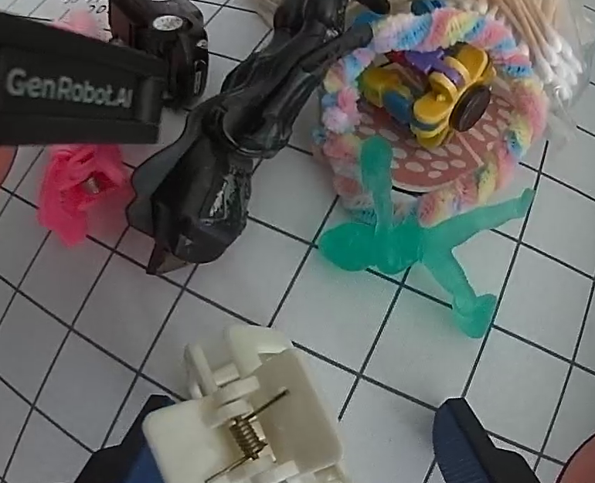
The camera sees the white plastic spring clip seen at (253, 440) at a depth of 8 cm.
The surface at (40, 451) sits 12 cm from the camera.
The camera is separated from the surface at (286, 15) by 14 cm.
The estimated distance from the white plastic spring clip seen at (253, 440) to the surface at (40, 451) is 9 cm.
From the viewpoint of this photo, the surface at (69, 130) is 7 cm away.
The distance between the lens and the surface at (56, 158) is 14 cm.
distance from the surface at (327, 297) to the surface at (286, 15) is roughly 9 cm
